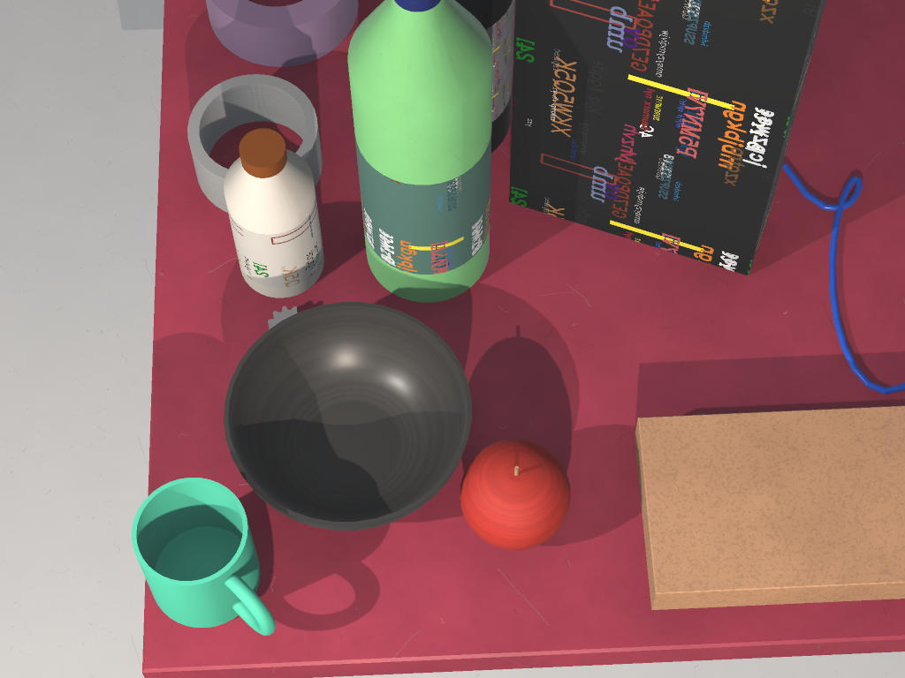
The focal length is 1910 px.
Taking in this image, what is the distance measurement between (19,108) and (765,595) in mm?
1493

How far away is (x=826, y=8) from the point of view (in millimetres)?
1459

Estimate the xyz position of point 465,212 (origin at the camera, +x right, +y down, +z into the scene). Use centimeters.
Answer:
(0.8, -8.3, 125.3)

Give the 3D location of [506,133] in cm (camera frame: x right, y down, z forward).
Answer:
(4.0, -15.1, 140.8)

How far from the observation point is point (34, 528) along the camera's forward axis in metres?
2.16

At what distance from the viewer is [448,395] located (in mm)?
1276

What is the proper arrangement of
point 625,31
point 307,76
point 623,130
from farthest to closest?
1. point 307,76
2. point 623,130
3. point 625,31

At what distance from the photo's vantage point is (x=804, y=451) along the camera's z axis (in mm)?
1254

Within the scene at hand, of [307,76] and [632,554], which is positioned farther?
[307,76]

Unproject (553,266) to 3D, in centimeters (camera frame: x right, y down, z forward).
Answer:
(7.2, -5.2, 135.7)

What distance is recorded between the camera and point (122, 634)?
2106mm

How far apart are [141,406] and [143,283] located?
0.540ft

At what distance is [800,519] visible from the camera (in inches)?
48.51

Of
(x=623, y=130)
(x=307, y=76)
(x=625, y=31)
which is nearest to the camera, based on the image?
(x=625, y=31)

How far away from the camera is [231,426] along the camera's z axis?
48.98 inches

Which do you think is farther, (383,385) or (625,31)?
(383,385)

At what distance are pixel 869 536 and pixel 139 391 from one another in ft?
3.94

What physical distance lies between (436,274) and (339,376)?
9.6cm

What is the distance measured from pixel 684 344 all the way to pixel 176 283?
14.17 inches

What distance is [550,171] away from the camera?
132.6cm

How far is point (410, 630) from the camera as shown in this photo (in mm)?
1233

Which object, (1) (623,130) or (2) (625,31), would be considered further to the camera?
(1) (623,130)

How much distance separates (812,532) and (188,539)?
1.333 ft
